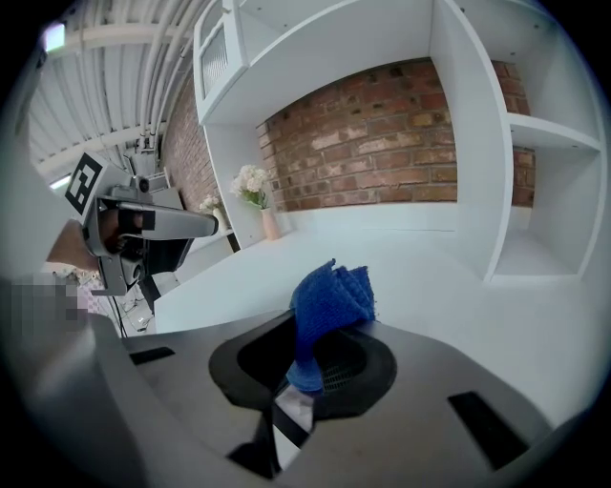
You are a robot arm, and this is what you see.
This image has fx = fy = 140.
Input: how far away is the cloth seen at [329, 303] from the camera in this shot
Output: 7.5 cm
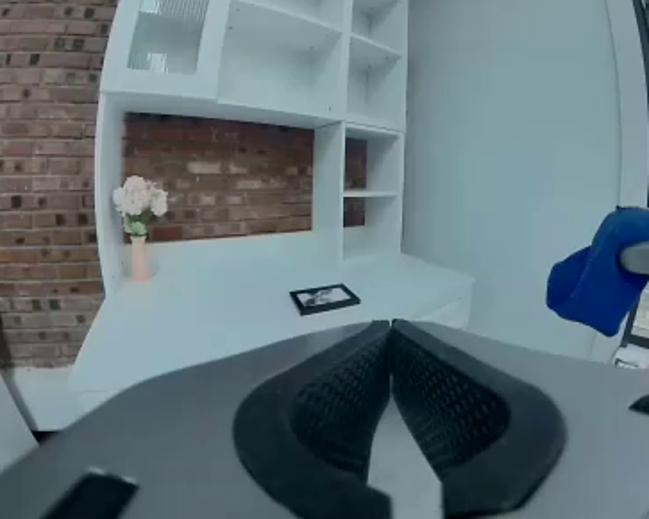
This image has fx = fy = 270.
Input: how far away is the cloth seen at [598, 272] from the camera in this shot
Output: 18.1 cm
